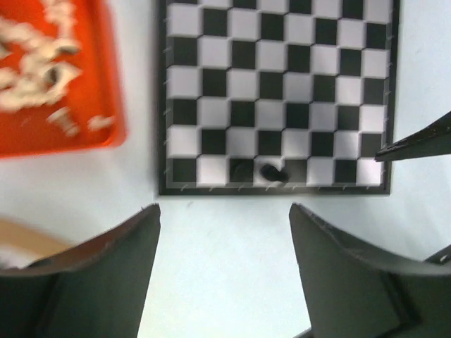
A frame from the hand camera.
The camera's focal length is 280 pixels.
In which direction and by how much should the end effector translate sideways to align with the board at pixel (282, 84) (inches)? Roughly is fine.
Right 3 in

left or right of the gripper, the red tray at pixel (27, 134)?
Left

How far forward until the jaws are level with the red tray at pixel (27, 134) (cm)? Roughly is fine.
Roughly 16 cm

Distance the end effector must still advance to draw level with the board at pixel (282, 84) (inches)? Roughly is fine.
Roughly 9 in

